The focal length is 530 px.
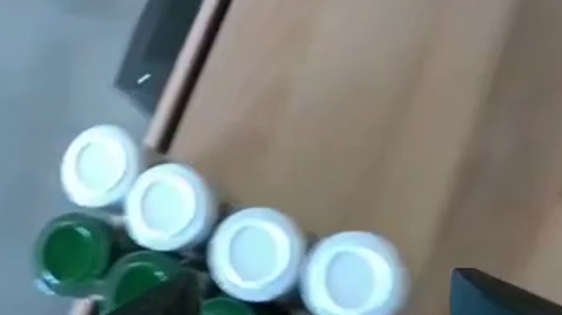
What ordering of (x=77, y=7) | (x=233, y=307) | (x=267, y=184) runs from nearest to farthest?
(x=233, y=307) → (x=267, y=184) → (x=77, y=7)

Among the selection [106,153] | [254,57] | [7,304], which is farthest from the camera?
[7,304]

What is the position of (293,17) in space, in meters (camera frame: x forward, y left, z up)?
(0.396, -0.009, 0.102)

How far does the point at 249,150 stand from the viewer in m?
0.373

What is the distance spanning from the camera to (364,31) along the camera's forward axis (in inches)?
15.02

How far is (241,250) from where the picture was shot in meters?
0.244

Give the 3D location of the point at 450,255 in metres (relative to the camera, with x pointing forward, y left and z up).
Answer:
(0.369, -0.120, -0.070)

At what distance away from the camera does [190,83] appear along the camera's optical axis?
0.421 m

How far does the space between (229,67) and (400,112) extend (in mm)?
128

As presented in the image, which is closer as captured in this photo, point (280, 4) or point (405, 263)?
point (405, 263)

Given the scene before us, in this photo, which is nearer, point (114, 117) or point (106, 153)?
point (106, 153)

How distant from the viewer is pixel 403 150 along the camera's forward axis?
35.3 cm

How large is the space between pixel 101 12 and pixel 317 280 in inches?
55.55

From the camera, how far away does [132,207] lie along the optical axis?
0.261 m

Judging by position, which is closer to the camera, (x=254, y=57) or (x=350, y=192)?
(x=350, y=192)

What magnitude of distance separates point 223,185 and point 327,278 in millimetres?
153

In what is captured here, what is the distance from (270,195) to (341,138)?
6.2cm

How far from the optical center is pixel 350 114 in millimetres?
366

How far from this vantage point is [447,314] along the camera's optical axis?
14.13 inches

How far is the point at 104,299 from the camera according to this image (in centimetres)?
25.3

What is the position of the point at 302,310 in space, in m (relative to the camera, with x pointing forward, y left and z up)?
(0.244, -0.010, -0.073)

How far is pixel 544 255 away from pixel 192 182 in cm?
25.1

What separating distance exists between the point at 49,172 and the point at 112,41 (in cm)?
39.1
